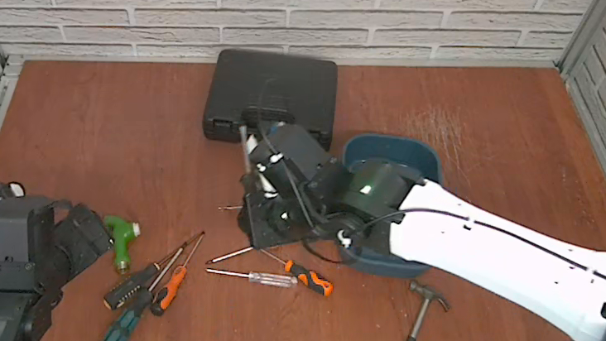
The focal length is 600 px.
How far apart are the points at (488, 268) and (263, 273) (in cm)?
48.1
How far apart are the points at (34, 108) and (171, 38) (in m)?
0.303
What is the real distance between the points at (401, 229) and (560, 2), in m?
0.846
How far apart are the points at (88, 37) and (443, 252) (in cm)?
91.2
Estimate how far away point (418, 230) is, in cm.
52.1
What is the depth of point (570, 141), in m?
1.113
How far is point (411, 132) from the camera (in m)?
1.124
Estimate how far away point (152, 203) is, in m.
1.026
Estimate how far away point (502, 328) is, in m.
0.896
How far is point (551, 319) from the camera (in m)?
0.485
